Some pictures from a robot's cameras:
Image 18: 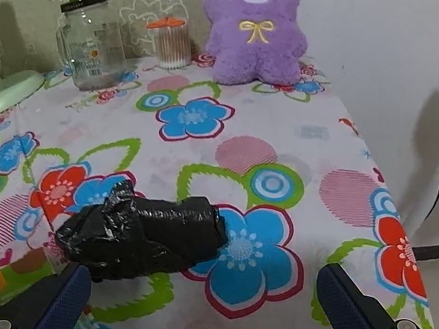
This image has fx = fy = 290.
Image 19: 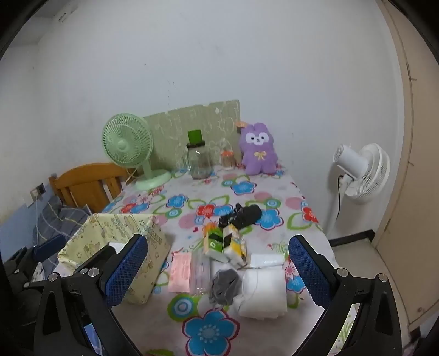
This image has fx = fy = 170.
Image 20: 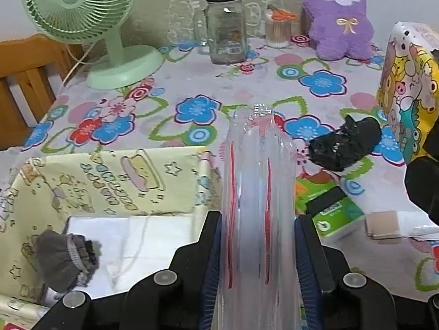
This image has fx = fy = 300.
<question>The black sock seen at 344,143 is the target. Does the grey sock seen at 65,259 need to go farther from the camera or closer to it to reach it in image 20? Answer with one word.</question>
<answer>Farther.</answer>
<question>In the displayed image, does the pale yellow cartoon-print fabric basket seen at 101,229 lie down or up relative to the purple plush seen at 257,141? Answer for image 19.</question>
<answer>Down.</answer>
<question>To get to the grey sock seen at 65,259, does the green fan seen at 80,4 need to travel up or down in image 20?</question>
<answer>Down.</answer>
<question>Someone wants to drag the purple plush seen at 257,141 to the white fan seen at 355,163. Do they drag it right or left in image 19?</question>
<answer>Right.</answer>
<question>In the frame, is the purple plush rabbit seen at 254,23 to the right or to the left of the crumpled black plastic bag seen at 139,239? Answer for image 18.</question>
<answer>Right.</answer>
